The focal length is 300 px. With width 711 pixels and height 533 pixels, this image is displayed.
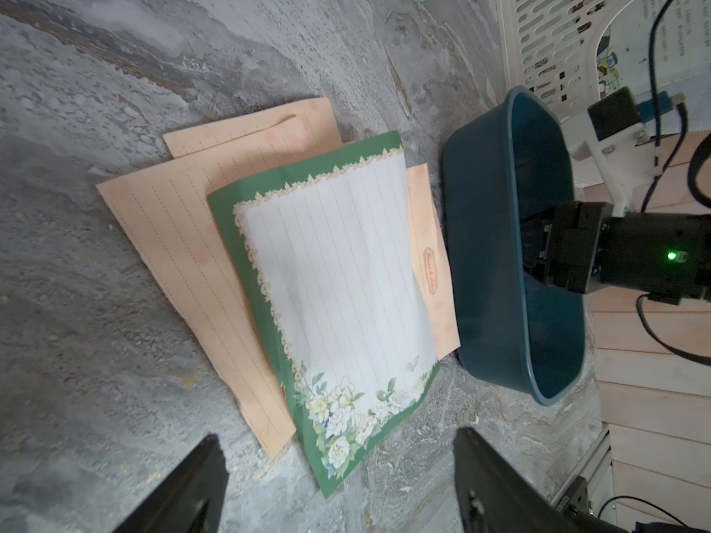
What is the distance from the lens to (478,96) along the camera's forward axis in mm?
347

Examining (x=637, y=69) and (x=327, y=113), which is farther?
(x=637, y=69)

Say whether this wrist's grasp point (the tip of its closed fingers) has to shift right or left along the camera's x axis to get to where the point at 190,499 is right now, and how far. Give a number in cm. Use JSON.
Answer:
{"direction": "left", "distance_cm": 3.5}

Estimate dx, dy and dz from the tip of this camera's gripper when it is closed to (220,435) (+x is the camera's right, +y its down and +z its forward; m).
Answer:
(-0.058, 0.022, 0.041)

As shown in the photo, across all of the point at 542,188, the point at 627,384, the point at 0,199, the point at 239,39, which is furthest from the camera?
the point at 627,384

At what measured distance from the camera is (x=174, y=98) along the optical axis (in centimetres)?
13.7

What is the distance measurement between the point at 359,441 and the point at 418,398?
56 mm

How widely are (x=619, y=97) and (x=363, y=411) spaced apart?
27.9cm

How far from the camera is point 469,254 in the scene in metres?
0.251

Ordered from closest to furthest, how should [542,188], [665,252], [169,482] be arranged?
1. [169,482]
2. [665,252]
3. [542,188]

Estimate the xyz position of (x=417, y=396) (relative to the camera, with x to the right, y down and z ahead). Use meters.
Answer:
(0.042, 0.086, 0.210)

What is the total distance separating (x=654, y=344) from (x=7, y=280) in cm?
83.9

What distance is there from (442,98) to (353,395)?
0.876 ft

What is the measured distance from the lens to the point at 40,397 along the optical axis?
99 millimetres

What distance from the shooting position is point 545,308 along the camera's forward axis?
0.335m

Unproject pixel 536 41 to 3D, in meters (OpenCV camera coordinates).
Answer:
(0.216, -0.252, 0.376)

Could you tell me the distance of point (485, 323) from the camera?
0.783 feet

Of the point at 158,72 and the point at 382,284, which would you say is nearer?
the point at 158,72

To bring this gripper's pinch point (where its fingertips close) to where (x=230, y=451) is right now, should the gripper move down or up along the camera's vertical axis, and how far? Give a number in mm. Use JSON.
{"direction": "down", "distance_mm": 30}

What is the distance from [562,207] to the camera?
0.815 ft

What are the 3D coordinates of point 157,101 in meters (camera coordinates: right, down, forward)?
(-0.090, -0.070, 0.132)

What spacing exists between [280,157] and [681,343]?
2.474 feet

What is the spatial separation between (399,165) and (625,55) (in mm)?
354

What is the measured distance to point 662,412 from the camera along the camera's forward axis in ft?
1.888

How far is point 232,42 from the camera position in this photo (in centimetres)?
15.9

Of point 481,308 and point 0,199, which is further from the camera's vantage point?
point 481,308

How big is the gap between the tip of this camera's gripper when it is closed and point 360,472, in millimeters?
122
